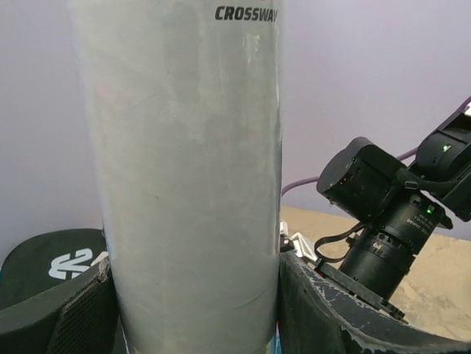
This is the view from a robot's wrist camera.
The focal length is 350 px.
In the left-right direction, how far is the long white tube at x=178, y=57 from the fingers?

left by 0.3 centimeters

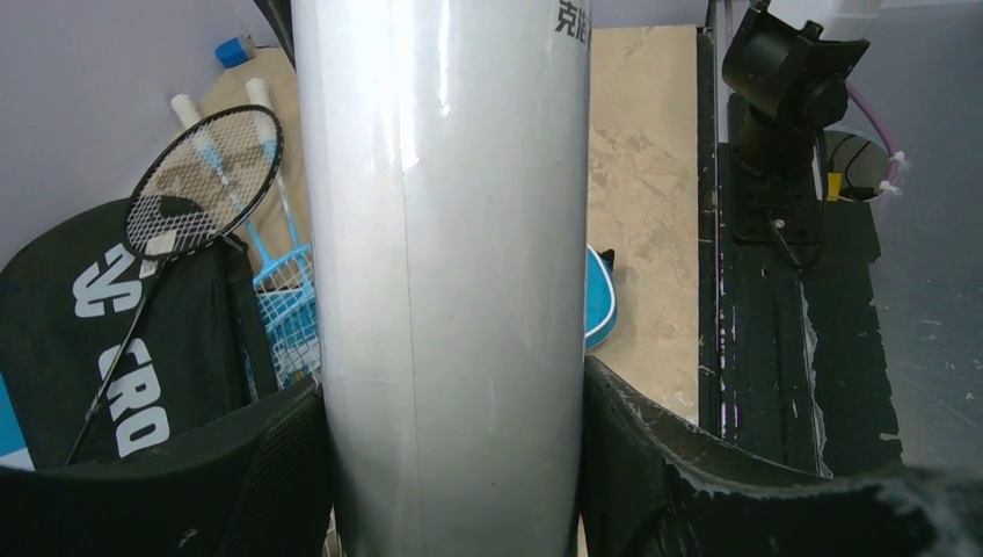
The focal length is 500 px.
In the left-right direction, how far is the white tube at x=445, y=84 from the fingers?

left by 0.1 centimeters

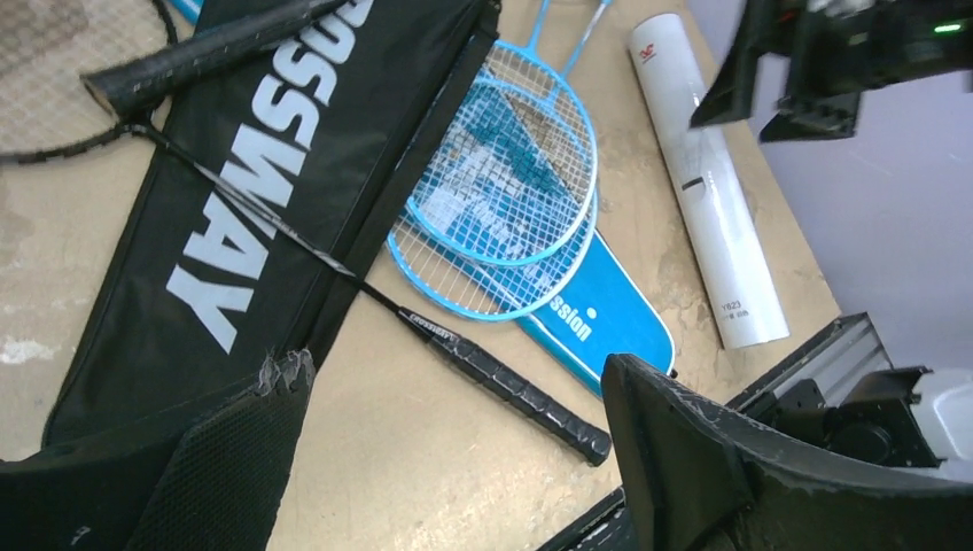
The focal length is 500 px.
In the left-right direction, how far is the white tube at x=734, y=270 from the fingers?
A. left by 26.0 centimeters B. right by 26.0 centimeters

B

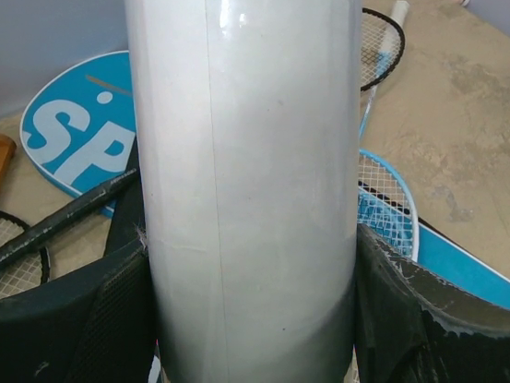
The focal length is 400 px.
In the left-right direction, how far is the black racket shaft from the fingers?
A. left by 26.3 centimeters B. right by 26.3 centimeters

A

